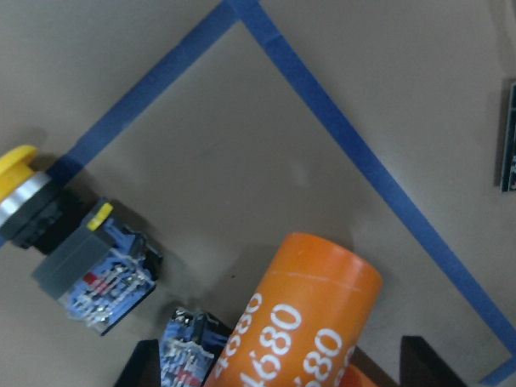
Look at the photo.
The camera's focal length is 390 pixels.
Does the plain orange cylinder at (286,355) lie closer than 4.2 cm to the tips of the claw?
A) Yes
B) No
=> A
